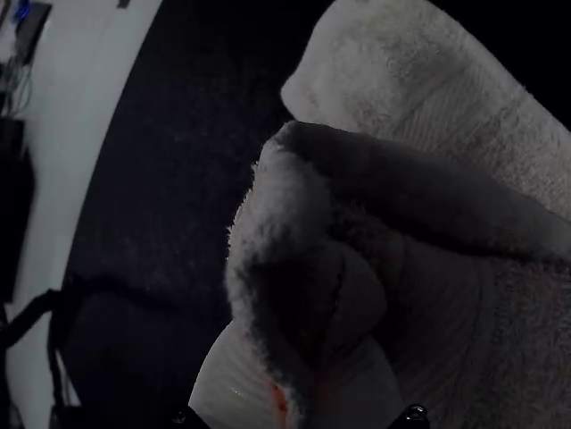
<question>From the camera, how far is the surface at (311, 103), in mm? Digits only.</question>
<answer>211</answer>
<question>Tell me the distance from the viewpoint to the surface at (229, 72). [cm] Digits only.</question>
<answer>32.1</answer>
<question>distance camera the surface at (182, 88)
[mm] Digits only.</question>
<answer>363</answer>
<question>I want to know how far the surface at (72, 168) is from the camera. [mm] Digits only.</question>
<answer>566</answer>
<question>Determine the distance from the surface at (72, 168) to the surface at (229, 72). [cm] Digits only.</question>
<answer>34.1</answer>
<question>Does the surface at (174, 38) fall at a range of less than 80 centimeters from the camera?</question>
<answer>Yes</answer>
